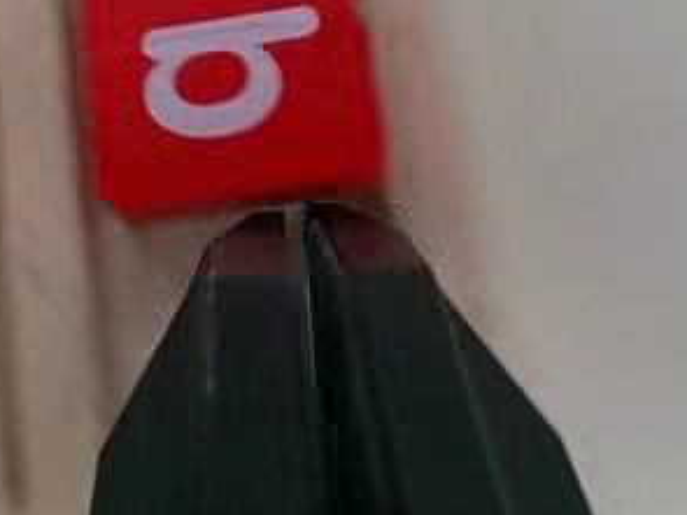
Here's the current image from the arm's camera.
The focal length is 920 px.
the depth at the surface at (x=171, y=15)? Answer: 3.8 inches
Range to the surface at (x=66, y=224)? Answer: 4.0 inches
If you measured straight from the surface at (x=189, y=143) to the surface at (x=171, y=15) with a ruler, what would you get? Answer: 0.6 inches
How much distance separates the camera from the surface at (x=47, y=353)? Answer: 3.9 inches
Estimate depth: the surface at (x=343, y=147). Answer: 3.7 inches
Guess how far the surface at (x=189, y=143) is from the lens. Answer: 3.7 inches
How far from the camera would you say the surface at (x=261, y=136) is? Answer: 3.7 inches
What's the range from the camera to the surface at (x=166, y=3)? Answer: 3.8 inches
